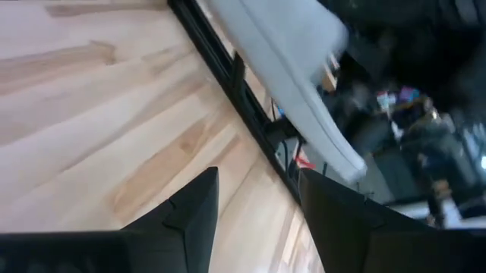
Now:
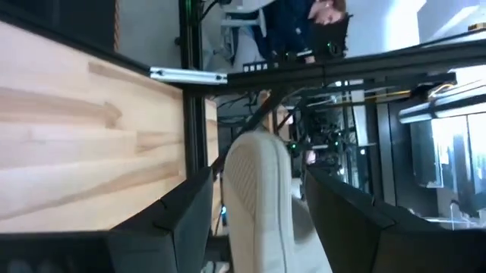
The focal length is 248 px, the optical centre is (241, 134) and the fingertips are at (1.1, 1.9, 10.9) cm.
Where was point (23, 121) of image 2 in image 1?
[18, 89]
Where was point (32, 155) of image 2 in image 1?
[43, 114]
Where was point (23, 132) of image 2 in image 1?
[25, 95]
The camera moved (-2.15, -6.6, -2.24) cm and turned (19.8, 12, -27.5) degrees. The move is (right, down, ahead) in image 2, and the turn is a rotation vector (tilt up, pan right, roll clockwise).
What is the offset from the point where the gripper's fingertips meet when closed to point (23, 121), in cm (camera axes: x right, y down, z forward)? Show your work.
In image 1: (18, 89)
Lens distortion: small
Corrected for the turn = (18, 89) rotated by (-19.8, -12, 27.5) degrees = (-34, 47)
Parallax in y = 47 - 121 = -74 px
Pixels from centre = 47 - 134 = -87 px
Depth = (focal length * move down - pixels from centre * move ahead) / parallax = (248 * (-6.6) - (-87) * (-2.24)) / (-74) = (-1636.8 - 194.88) / (-74) = -1831.68 / (-74) = 24.8 cm
Right of the camera: about -22.1 cm
Down from the camera: about -1.2 cm
From the fingertips = (right, down, depth) - fingertips = (-22.1, -1.2, 24.8) - (1.1, 1.9, 10.9) = (-23.2, -3.1, 13.9) cm
If I closed now, would that point be between the fingertips? no
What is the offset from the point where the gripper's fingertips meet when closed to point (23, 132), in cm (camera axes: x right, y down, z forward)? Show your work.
In image 1: (25, 95)
Lens distortion: small
Corrected for the turn = (25, 95) rotated by (-19.8, -12, 27.5) degrees = (-32, 56)
Parallax in y = 56 - 132 = -76 px
Pixels from centre = 56 - 134 = -78 px
Depth = (focal length * move down - pixels from centre * move ahead) / parallax = (248 * (-6.6) - (-78) * (-2.24)) / (-76) = (-1636.8 - 174.72) / (-76) = -1811.52 / (-76) = 23.8 cm
Right of the camera: about -21.3 cm
Down from the camera: about -0.2 cm
From the fingertips = (right, down, depth) - fingertips = (-21.3, -0.2, 23.8) - (1.1, 1.9, 10.9) = (-22.4, -2.1, 12.9) cm
If I closed now, would that point be between the fingertips? no
